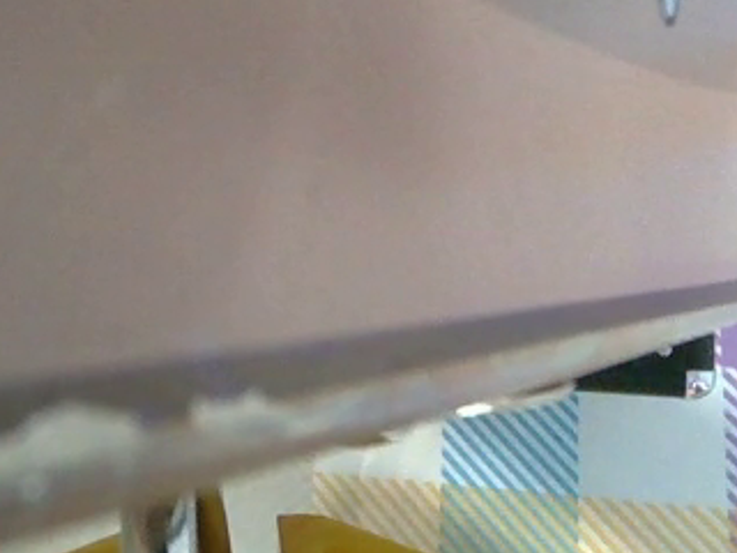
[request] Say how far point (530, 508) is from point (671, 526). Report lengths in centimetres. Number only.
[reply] 8.5
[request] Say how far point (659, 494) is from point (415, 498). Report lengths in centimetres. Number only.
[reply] 15.4
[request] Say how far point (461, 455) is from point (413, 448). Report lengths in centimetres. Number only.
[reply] 3.3
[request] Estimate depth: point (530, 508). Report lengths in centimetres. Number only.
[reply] 62.8
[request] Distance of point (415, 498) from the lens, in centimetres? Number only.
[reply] 63.8
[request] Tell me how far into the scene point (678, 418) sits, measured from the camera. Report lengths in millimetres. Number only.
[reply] 627
